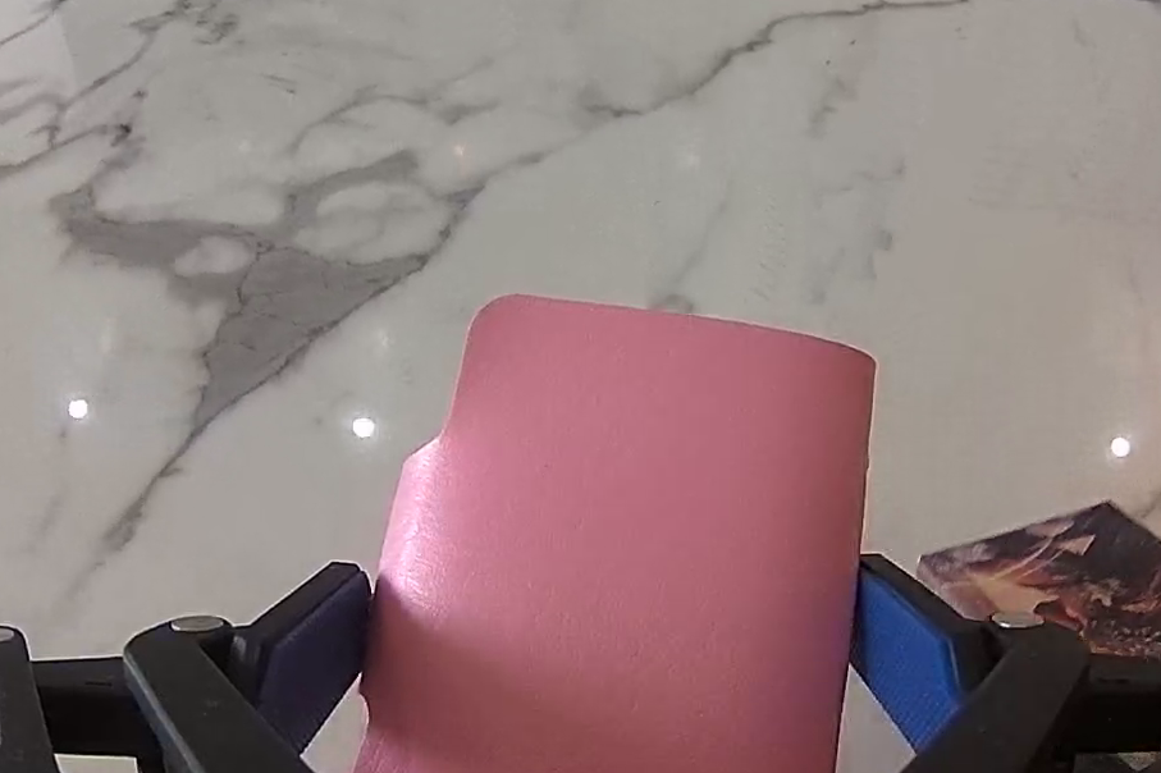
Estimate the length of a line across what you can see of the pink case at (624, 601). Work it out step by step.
Physical size ≈ 6.8 cm
Opposite edges: (377, 570), (851, 631)
Size in pixels = sqrt((851 - 377)^2 + (631 - 570)^2) = 478 px
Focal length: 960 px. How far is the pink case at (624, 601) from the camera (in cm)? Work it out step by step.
Distance = focal length * physical size / size in pixels = 960 * 6.8 / 478 = 13.7 cm
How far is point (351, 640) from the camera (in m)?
0.13
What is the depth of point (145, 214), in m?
0.32
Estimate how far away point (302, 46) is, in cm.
39.3
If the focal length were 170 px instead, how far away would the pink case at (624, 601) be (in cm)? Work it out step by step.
Distance = focal length * physical size / size in pixels = 170 * 6.8 / 478 = 2.4 cm
